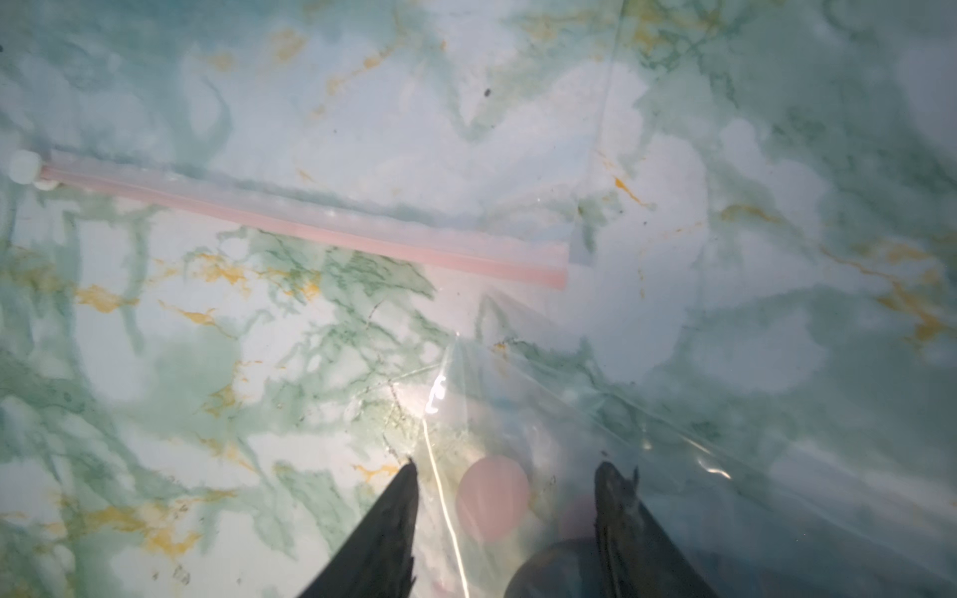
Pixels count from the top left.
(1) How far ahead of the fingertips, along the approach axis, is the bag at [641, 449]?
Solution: about 1 in
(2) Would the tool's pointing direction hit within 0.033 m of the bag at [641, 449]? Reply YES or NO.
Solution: NO
